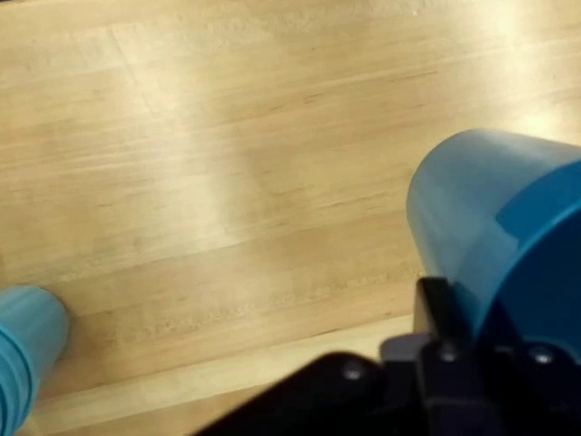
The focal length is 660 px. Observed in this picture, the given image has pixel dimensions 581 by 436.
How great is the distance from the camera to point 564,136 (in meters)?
0.470

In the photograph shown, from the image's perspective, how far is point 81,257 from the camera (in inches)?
18.20

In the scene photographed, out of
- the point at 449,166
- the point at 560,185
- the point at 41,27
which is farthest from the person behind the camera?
the point at 41,27

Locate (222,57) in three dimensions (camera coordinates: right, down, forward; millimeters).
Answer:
(-45, -107, 454)

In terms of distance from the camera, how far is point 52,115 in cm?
45.2

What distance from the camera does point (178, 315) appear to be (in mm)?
469

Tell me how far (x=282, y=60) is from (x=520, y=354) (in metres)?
0.360

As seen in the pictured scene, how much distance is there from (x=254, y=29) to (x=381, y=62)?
88mm

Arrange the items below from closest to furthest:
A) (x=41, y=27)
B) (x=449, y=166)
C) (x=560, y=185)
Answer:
1. (x=560, y=185)
2. (x=449, y=166)
3. (x=41, y=27)

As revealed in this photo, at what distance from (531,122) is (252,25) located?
8.16 inches

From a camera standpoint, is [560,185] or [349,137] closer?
[560,185]

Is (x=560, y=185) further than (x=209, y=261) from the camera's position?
No

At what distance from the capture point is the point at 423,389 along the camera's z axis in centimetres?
11.0

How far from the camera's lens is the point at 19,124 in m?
0.452

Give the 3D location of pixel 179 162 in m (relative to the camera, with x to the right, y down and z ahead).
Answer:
(-0.075, -0.037, 0.459)

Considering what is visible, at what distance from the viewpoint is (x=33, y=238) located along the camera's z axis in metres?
0.459

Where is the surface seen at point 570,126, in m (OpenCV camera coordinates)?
(0.203, -0.066, 0.469)

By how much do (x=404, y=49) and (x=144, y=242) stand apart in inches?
8.77

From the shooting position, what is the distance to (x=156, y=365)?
47.3 centimetres

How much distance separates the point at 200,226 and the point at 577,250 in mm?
279

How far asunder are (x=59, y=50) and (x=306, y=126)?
167mm

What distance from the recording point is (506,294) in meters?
0.263

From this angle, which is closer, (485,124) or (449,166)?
(449,166)
